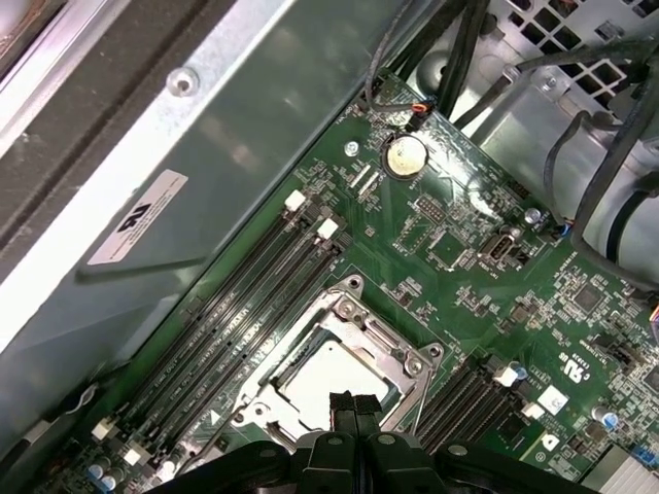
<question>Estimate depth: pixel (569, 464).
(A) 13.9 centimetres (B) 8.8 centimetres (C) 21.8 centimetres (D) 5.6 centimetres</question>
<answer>C</answer>
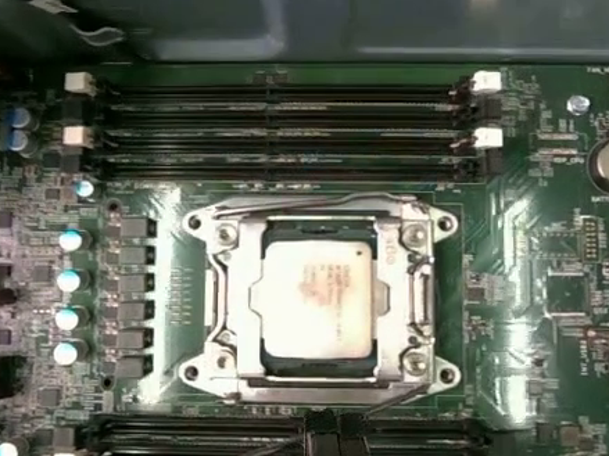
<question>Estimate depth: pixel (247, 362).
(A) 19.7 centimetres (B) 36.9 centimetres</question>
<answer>A</answer>
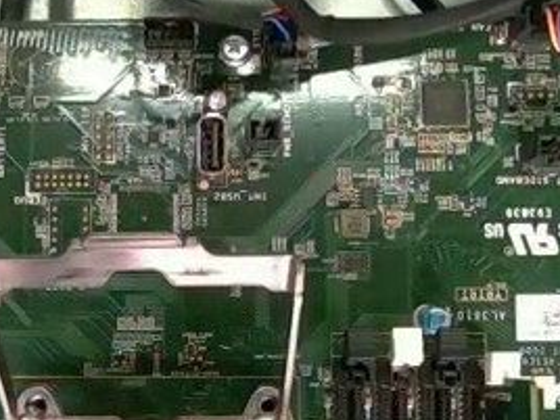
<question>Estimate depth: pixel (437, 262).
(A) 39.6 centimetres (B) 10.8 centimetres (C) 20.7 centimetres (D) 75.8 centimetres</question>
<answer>C</answer>
